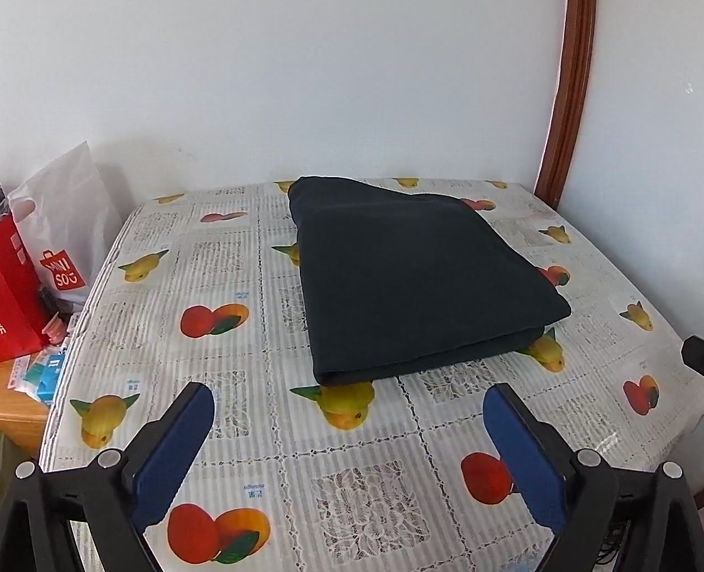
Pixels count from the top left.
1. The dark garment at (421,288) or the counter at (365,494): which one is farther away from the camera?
the dark garment
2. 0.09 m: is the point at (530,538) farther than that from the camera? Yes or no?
yes
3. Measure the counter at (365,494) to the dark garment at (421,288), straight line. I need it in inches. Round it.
8 in
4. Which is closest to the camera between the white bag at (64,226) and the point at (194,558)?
the point at (194,558)
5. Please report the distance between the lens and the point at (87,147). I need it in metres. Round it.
0.45 m
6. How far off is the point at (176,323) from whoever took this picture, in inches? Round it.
14 in
